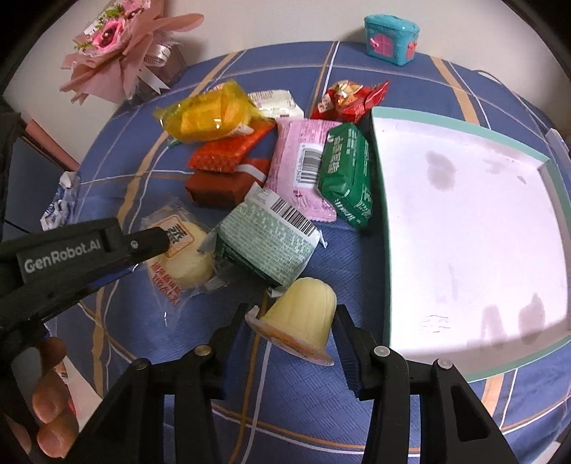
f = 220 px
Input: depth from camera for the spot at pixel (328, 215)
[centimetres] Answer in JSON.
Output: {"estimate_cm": 15.4}
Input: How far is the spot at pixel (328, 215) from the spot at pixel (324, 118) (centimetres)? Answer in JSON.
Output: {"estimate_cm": 12.0}
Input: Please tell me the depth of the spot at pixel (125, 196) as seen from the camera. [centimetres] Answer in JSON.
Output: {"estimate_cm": 23.8}
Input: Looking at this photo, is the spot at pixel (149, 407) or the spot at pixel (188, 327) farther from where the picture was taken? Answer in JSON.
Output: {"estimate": "spot at pixel (188, 327)"}
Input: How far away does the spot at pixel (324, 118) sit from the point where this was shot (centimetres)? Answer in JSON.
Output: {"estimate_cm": 19.5}
